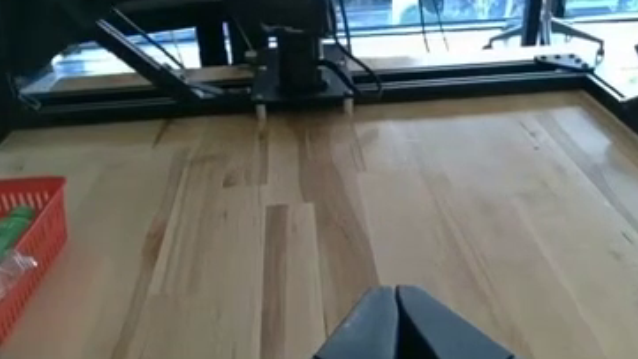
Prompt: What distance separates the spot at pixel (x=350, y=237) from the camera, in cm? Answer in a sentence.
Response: The z-distance from the camera to the spot at pixel (x=350, y=237) is 48.3 cm.

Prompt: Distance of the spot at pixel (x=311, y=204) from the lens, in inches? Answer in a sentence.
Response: In camera coordinates, the spot at pixel (x=311, y=204) has a depth of 21.0 in.

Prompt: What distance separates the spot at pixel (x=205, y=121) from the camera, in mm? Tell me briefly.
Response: The depth of the spot at pixel (x=205, y=121) is 710 mm.

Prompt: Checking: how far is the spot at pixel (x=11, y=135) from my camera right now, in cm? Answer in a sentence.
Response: Along the camera's viewing axis, the spot at pixel (x=11, y=135) is 70.8 cm out.

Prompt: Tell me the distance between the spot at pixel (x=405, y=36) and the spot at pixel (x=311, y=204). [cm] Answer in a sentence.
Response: The actual distance between the spot at pixel (x=405, y=36) and the spot at pixel (x=311, y=204) is close to 341.7 cm.

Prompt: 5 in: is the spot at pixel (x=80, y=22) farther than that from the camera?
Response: yes

